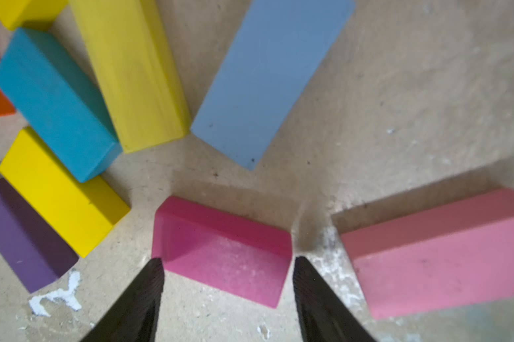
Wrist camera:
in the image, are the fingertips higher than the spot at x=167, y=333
Yes

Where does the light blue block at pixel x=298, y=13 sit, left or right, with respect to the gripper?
Right

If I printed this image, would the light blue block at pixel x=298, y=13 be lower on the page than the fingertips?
No

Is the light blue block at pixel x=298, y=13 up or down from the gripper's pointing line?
Up

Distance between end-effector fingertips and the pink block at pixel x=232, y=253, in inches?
Roughly 0.3 inches

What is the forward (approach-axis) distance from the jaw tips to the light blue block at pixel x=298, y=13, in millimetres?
Roughly 16 millimetres

